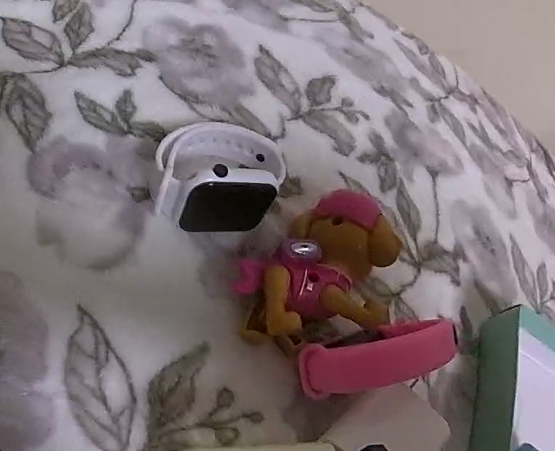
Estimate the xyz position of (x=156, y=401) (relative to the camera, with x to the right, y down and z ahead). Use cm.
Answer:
(-4.2, 6.1, 14.4)

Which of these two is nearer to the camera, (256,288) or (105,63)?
(256,288)

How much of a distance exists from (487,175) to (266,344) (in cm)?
24.0

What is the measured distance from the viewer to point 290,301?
0.541ft

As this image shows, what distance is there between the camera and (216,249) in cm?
18.3

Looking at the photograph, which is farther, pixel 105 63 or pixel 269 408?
pixel 105 63

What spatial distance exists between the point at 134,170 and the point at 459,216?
20.0 cm

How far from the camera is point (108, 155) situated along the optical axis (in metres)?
0.183

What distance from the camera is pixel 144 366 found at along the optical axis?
14.8cm

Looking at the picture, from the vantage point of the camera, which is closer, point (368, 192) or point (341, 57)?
point (368, 192)

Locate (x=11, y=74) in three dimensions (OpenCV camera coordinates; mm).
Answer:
(-123, -81, 184)

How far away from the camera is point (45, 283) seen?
14.6 cm

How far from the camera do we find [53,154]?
172 millimetres

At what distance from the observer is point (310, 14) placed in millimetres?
315

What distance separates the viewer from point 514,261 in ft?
0.942

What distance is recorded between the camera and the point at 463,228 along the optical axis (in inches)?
10.63

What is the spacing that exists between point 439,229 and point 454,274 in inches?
1.08

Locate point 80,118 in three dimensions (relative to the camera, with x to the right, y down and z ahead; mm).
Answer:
(-86, -52, 187)

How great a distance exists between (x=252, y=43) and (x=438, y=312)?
0.188m

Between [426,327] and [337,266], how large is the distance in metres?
0.043

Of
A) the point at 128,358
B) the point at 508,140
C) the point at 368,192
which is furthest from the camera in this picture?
the point at 508,140

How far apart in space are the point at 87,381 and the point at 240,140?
4.82 inches

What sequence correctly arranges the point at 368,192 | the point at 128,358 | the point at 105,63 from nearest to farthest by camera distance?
1. the point at 128,358
2. the point at 105,63
3. the point at 368,192
